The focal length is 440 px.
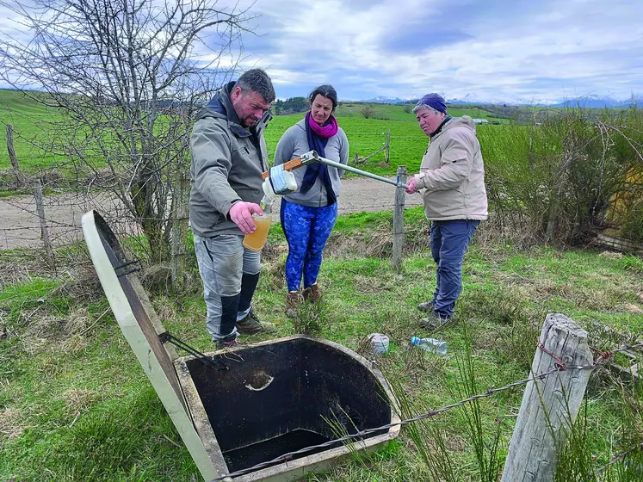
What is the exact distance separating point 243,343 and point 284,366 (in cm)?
35

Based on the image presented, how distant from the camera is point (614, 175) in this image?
6652mm

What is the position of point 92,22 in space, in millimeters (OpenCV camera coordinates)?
(-2026, -1931, 3920)

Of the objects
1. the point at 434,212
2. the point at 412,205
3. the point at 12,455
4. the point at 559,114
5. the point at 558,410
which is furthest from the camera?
the point at 412,205

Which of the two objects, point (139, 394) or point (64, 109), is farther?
point (64, 109)

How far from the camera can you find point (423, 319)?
4.07 metres

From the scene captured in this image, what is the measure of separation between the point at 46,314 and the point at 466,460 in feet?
12.4

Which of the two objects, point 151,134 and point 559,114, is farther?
point 559,114

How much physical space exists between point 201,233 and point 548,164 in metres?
5.88

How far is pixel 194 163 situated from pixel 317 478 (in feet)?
6.31

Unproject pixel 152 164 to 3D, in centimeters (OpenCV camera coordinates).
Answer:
(-172, -77, 450)

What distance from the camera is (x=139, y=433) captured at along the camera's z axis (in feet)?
8.54

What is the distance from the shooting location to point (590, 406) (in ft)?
9.71

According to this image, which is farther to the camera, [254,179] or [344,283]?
[344,283]

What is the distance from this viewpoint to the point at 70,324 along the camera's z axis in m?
3.93

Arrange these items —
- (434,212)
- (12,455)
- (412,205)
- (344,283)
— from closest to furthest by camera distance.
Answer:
(12,455), (434,212), (344,283), (412,205)

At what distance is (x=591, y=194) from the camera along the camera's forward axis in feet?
22.6

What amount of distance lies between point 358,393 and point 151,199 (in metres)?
2.99

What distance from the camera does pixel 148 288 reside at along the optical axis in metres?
4.59

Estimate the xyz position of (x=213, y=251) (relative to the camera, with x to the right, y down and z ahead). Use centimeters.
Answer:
(-74, 7, 306)

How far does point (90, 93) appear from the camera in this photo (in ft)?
13.5

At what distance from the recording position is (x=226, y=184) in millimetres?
2559

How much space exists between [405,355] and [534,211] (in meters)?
4.75
